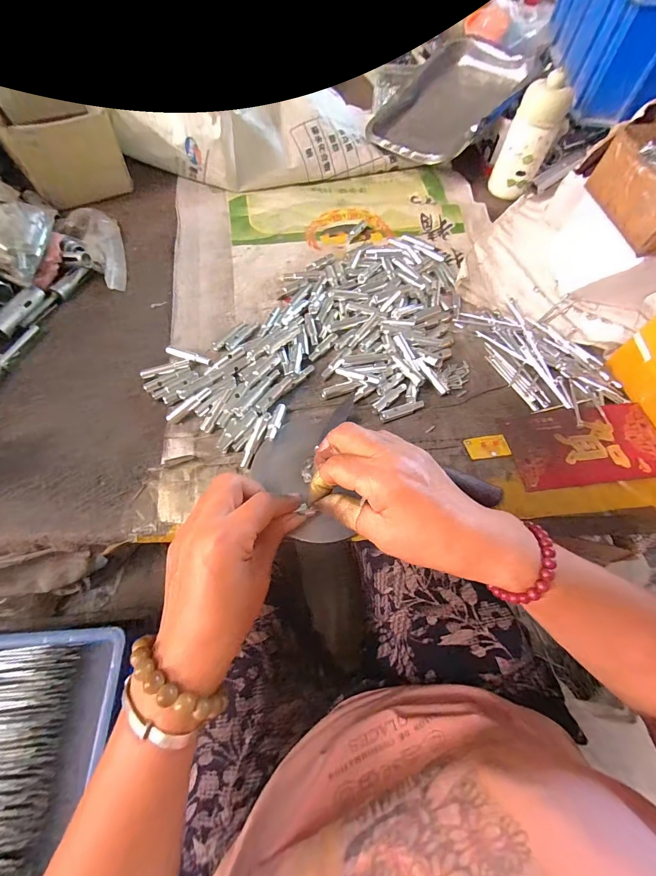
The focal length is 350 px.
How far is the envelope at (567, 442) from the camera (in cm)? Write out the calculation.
Edge pixels: (511, 454), (655, 439)
Actual span ≈ 15.5 cm
Apparent span = √((655 - 511)² + (454 - 439)²) = 145 px
Depth = focal length · actual span / apparent span = 350 · 15.5 / 145 = 37.4 cm
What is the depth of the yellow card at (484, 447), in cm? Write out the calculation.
Edge pixels: (465, 450), (508, 444)
Actual span ≈ 4.5 cm
Apparent span = √((508 - 465)² + (450 - 444)²) = 43 px
Depth = focal length · actual span / apparent span = 350 · 4.5 / 43 = 36.6 cm
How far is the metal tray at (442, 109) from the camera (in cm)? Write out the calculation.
Edge pixels: (365, 135), (538, 57)
Actual span ≈ 32.1 cm
Apparent span = √((538 - 365)² + (135 - 57)²) = 190 px
Depth = focal length · actual span / apparent span = 350 · 32.1 / 190 = 59.1 cm
